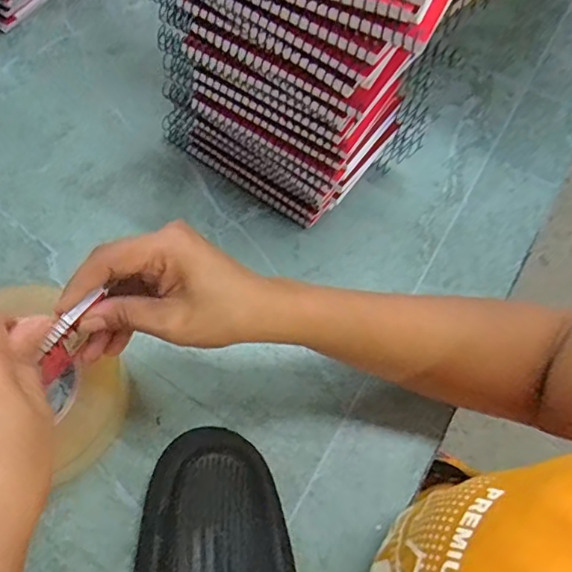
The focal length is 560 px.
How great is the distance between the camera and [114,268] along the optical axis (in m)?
0.28

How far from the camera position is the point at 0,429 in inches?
8.36

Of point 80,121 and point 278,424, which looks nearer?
point 278,424

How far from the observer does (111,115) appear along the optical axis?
49.8cm

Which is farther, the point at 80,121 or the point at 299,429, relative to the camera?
the point at 80,121

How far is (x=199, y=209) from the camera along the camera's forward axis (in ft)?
1.54

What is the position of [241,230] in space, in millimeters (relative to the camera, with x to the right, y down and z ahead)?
(-38, -46, 463)

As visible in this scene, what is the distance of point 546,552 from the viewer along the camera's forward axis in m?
0.23

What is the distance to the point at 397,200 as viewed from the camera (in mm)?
500

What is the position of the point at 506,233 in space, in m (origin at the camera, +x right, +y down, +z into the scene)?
(0.181, -0.045, 0.502)

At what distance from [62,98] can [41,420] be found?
372 millimetres

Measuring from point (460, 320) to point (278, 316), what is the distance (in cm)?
11.4

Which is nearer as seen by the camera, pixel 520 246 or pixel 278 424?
pixel 278 424

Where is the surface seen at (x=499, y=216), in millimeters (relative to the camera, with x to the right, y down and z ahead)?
(178, -60, 509)

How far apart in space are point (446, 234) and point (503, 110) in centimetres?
14.9

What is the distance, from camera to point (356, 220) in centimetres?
48.4

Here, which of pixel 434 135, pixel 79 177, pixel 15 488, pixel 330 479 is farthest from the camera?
pixel 434 135

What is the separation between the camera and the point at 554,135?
0.55 meters

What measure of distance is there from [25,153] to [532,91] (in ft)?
1.56

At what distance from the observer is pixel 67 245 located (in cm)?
44.0

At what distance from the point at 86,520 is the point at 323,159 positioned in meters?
0.30

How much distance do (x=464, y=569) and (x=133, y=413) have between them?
236 mm

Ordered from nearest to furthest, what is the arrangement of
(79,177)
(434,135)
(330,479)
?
(330,479)
(79,177)
(434,135)
